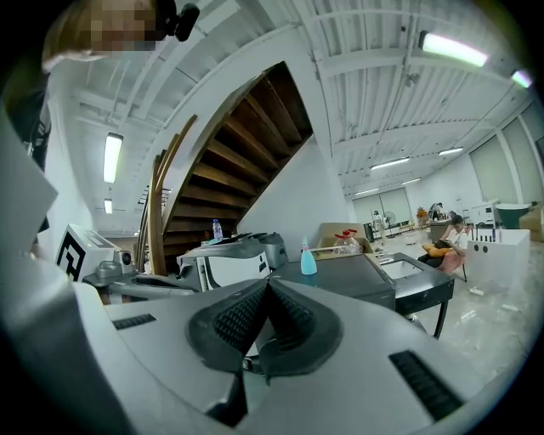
Q: In terms of distance from the camera, does the machine @ (348, 275) exceed the surface at (205, 280)?
A: nope
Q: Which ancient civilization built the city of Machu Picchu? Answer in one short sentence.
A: Machu Picchu was built by the Inca.
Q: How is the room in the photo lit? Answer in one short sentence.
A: It is brightly lit by long white lights on the ceiling.
Q: How far does the surface at (179, 161) lie from the point of view of this shot? Answer in a sentence.
A: The depth is 156.4 centimetres.
Q: Compute the norm of the vector from the surface at (167, 260) to the machine @ (348, 275). Tell me briefly.
A: Somewhere around 225.4 centimetres.
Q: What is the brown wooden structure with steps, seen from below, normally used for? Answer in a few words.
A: Walking between floors
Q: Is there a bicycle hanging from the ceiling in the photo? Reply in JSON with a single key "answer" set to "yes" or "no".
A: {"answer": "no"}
